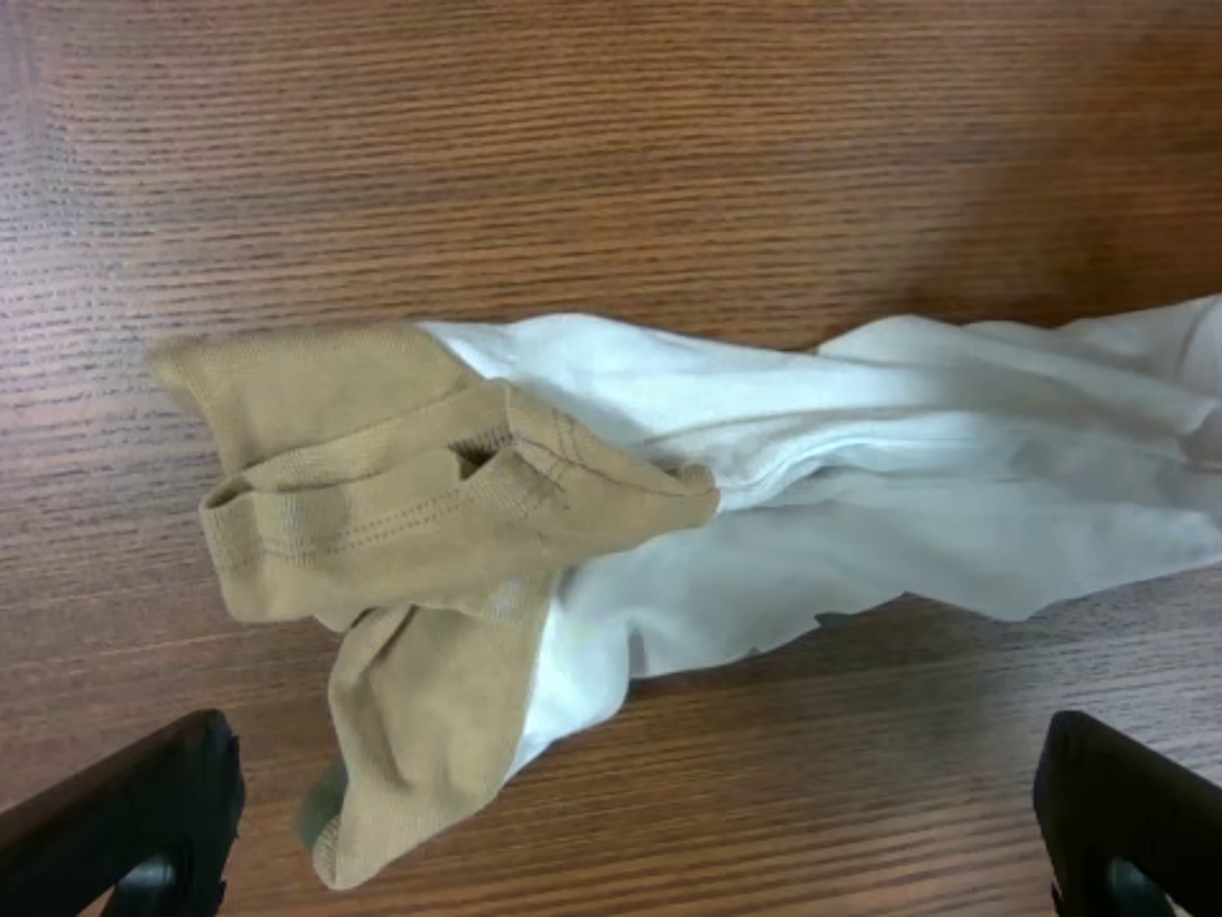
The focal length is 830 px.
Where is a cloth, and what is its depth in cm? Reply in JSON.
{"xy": [416, 495], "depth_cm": 18.3}
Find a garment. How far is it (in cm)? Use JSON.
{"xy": [991, 467], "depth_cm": 21.2}
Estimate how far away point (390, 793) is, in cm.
18.7
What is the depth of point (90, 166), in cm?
18.1
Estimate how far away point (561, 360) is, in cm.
19.2
